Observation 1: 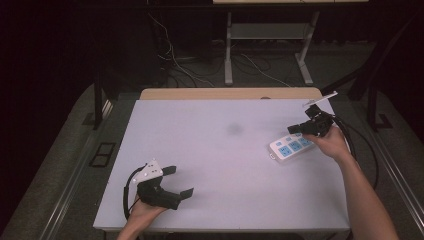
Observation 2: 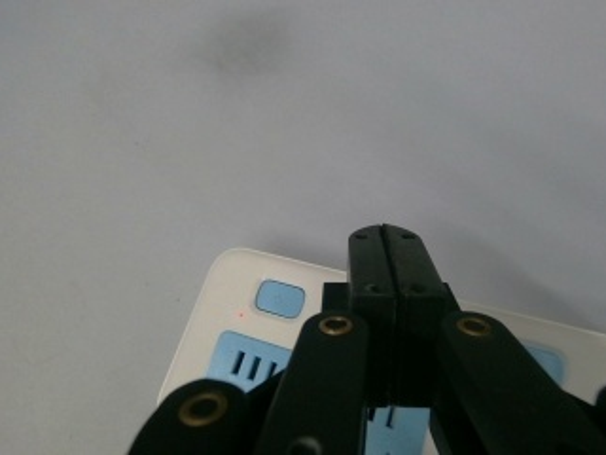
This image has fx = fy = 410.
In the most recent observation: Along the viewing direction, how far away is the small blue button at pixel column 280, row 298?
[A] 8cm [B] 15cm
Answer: B
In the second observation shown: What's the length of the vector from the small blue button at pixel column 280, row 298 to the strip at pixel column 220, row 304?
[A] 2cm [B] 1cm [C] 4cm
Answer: A
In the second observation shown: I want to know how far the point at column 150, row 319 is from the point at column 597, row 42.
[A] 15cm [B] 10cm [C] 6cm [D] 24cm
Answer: D
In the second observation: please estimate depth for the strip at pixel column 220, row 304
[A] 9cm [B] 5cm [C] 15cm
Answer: C
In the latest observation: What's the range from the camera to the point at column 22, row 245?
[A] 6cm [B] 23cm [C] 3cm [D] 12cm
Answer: B
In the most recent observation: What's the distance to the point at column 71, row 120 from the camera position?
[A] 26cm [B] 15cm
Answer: A
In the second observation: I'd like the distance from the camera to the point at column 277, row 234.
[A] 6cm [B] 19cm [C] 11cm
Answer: B
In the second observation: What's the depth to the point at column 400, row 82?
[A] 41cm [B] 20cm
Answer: B
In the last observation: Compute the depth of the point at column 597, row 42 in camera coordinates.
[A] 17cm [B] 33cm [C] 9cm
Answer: A
